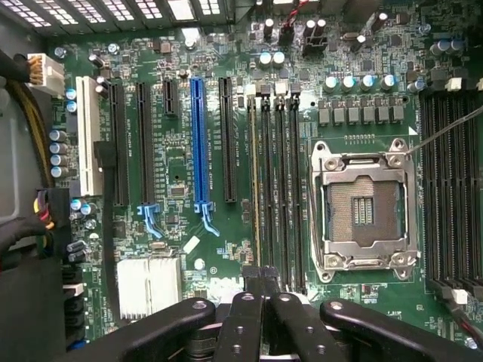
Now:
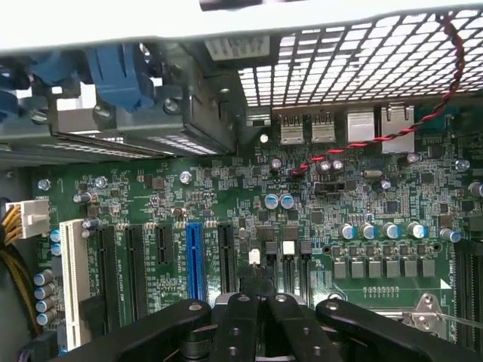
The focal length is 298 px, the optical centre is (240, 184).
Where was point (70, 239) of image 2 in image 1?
[85, 92]
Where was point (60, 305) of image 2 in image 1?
[72, 163]
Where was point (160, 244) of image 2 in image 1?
[167, 96]
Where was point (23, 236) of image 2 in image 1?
[43, 84]
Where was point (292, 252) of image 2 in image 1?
[283, 93]
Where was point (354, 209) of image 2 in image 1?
[335, 68]
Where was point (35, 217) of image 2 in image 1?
[53, 71]
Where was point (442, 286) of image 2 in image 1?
[410, 133]
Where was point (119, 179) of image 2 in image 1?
[130, 46]
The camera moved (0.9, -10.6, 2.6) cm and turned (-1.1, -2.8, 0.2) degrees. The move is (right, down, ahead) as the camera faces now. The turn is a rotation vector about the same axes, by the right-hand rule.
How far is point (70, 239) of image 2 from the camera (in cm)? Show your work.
Same point in image 1: (85, 92)
Lens distortion: small
Without the rotation = (85, 92) rotated by (1.1, 2.8, -0.2) degrees = (102, 88)
Parallax in y = 88 − 239 = -151 px
Pixels from centre = 88 − 184 = -96 px
Depth = (focal length × move down − pixels from centre × move ahead) ÷ parallax = (298 × (-10.6) − (-96) × 2.6) ÷ (-151) = (-3158.8 − (-249.6)) ÷ (-151) = -2909.2 ÷ (-151) = 19.3 cm
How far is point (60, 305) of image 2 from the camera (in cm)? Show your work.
Same point in image 1: (72, 163)
Lens distortion: small
Without the rotation = (72, 163) rotated by (1.1, 2.8, -0.2) degrees = (90, 158)
Parallax in y = 158 − 305 = -147 px
Pixels from centre = 158 − 184 = -26 px
Depth = (focal length × move down − pixels from centre × move ahead) ÷ parallax = (298 × (-10.6) − (-26) × 2.6) ÷ (-147) = (-3158.8 − (-67.6)) ÷ (-147) = -3091.2 ÷ (-147) = 21.0 cm
